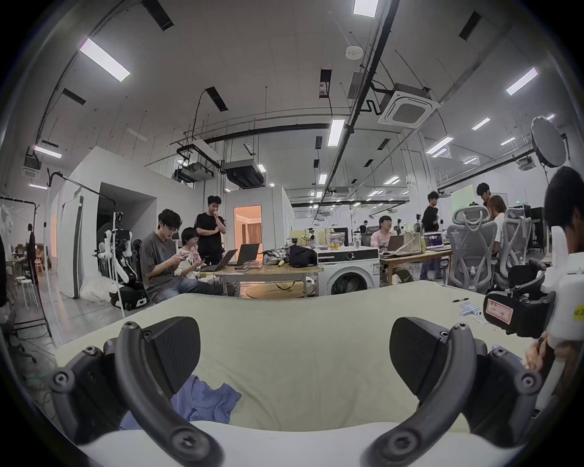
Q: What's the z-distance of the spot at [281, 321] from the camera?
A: Roughly 0.77 m.
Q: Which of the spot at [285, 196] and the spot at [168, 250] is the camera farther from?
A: The spot at [285, 196].
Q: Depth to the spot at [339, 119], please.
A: Roughly 3.06 m.
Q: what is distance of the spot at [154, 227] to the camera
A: Roughly 3.86 m.
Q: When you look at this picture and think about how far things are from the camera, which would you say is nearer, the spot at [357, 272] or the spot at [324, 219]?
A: The spot at [357, 272].
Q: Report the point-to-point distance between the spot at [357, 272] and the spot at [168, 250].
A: Roughly 1.80 m.
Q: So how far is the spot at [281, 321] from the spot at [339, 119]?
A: Roughly 3.80 m.
